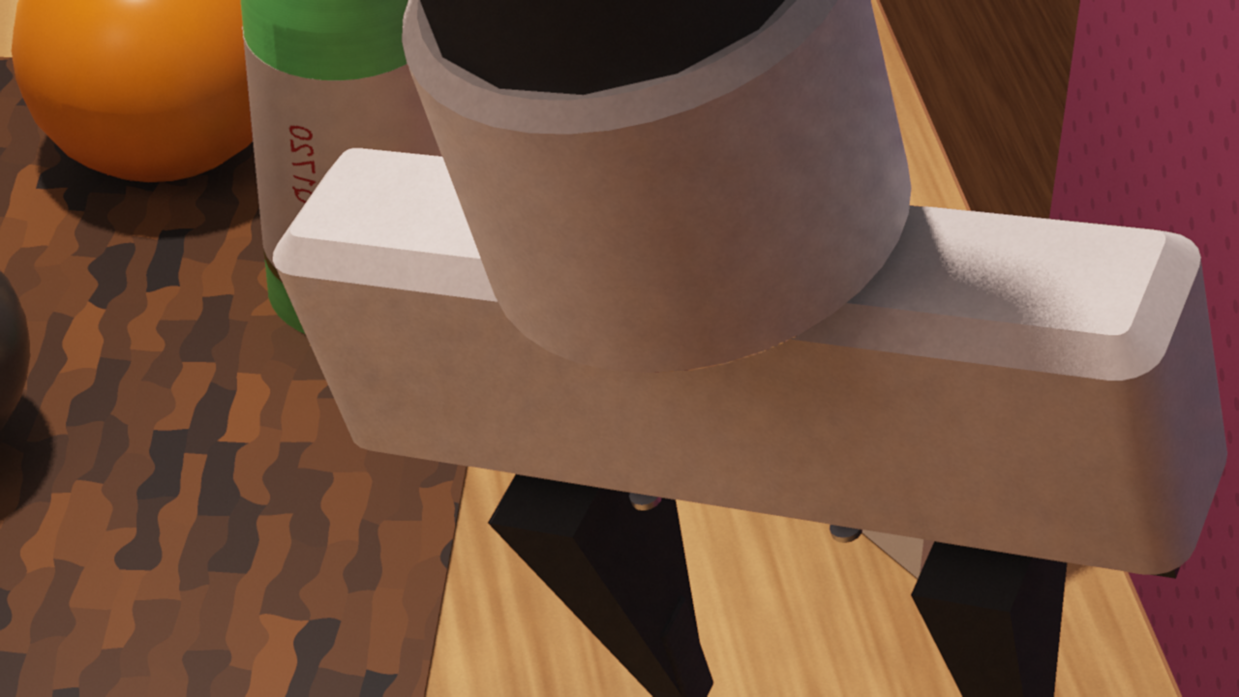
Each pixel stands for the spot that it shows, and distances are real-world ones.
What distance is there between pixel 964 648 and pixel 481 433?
0.268 feet

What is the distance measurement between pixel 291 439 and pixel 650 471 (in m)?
0.34

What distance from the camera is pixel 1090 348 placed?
0.36 meters

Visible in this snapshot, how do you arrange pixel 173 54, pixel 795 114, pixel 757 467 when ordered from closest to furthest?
1. pixel 795 114
2. pixel 757 467
3. pixel 173 54

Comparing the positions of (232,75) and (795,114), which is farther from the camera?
(232,75)

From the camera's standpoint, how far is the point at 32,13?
79.9cm

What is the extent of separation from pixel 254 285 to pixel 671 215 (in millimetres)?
461

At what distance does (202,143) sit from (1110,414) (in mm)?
482

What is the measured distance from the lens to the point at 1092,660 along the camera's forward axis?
694 millimetres

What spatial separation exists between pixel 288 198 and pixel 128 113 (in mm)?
69

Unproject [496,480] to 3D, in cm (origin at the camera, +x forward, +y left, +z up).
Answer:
(74.2, 3.3, -3.6)

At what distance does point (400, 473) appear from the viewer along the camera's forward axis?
741mm

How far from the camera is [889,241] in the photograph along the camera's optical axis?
1.243 ft

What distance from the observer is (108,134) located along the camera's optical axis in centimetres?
79.8

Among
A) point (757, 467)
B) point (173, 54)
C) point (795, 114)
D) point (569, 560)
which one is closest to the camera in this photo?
point (795, 114)

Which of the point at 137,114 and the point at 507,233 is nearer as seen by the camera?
the point at 507,233

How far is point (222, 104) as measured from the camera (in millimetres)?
800

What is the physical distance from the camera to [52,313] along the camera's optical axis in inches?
31.12

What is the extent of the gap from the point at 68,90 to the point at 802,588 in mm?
261

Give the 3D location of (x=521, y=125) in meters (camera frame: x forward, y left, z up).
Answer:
(0.349, 0.012, 0.028)

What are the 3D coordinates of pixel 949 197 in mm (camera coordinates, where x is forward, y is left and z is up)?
(839, -101, 46)

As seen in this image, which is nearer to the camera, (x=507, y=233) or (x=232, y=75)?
(x=507, y=233)

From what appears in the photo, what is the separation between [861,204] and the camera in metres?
0.37
